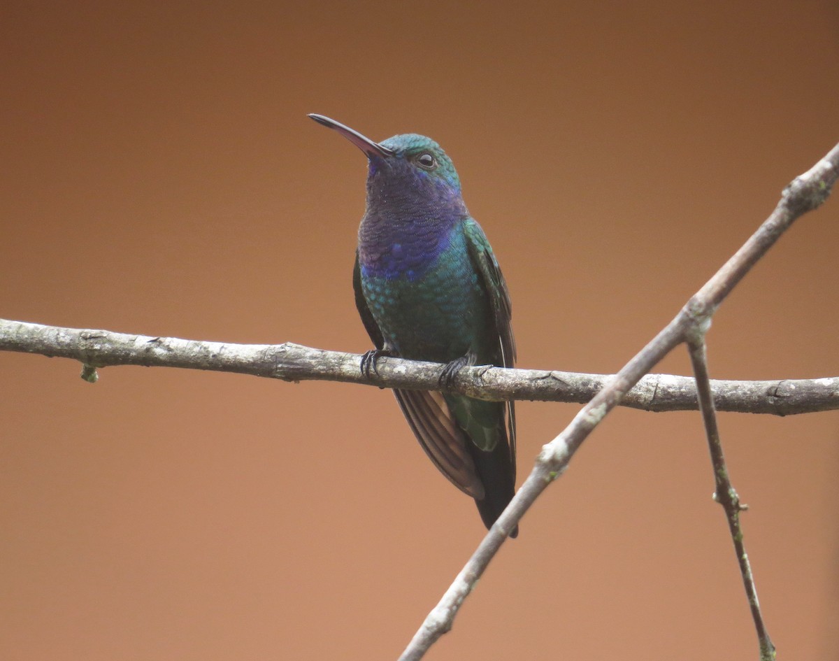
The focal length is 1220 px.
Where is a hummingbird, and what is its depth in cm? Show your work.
Pixel: (436, 308)
Edge pixels: (389, 138), (510, 534)
Span in the image = √((510 − 389)² + (534 − 138)²) = 414 px
Actual span ≈ 8.1 cm
Distance from the camera = focal length × actual span / span in the image = 1220 × 8.1 / 414 = 23.9 cm
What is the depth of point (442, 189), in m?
0.241
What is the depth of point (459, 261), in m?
0.235
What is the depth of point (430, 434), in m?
0.254
